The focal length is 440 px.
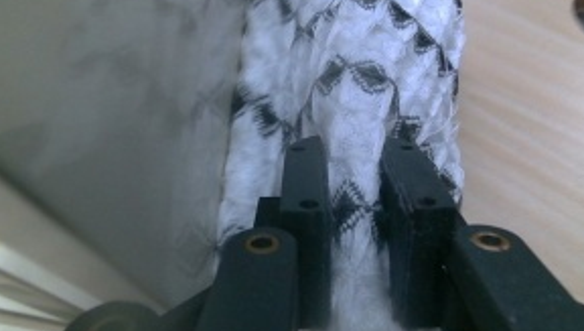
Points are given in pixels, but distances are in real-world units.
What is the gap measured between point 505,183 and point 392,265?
101 millimetres

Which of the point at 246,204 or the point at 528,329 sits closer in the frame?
the point at 528,329

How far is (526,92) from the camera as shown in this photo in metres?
0.183

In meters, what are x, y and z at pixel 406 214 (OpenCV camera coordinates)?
(0.020, 0.008, 0.076)

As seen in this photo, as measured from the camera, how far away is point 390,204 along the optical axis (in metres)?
0.083

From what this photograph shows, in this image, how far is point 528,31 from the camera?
20.1cm

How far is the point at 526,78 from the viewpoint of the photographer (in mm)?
187

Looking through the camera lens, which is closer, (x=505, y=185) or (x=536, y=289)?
(x=536, y=289)

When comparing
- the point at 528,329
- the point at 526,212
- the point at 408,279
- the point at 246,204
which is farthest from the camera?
the point at 526,212

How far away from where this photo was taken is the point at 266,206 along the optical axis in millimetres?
85

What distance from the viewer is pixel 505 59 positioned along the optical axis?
19.2 cm

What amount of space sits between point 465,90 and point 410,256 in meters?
0.130

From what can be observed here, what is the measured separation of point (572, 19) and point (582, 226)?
0.110 metres

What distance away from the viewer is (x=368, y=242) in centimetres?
8.4

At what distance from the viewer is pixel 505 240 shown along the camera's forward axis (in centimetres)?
7.0

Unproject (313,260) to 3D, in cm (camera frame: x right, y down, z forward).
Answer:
(0.4, 1.7, 7.8)

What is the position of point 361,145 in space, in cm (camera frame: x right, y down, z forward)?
(1.5, -0.4, 9.1)

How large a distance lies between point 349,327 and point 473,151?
113mm

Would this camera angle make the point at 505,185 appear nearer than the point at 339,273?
No

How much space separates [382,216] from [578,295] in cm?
9.9

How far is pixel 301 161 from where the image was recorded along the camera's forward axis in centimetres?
9.0

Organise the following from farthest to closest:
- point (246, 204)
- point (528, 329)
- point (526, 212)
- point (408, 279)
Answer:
point (526, 212)
point (246, 204)
point (408, 279)
point (528, 329)
